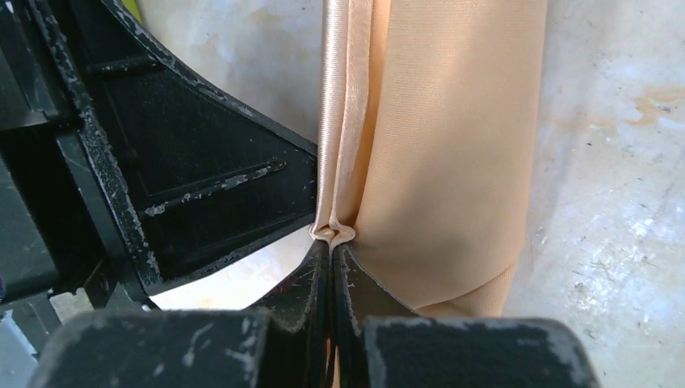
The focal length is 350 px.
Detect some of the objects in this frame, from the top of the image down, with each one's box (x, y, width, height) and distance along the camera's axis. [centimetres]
- black plastic part: [28, 0, 288, 299]; 10.1 cm
- black plastic part: [0, 0, 69, 131]; 7.5 cm
- black plastic part: [0, 129, 104, 163]; 8.1 cm
- black plastic part: [0, 155, 58, 147]; 7.6 cm

